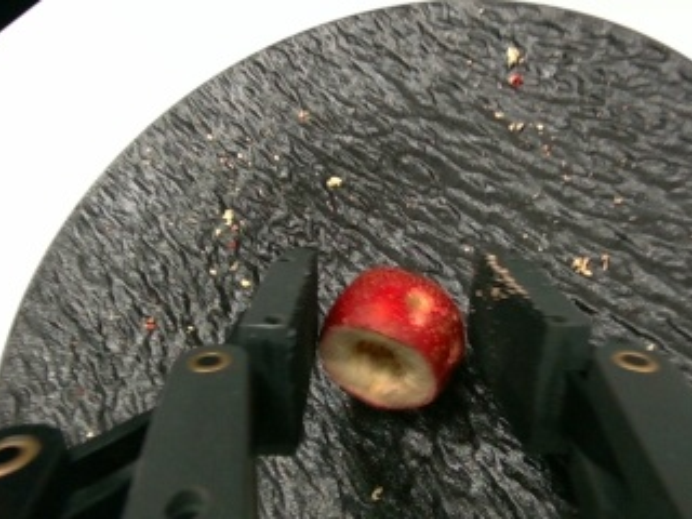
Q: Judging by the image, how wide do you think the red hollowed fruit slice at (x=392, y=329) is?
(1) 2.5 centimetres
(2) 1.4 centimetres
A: (1) 2.5 centimetres
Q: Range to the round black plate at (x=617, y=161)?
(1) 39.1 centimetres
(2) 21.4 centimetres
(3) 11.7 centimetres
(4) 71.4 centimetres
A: (3) 11.7 centimetres
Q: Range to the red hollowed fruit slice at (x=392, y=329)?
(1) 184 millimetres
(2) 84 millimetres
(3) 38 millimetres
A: (2) 84 millimetres
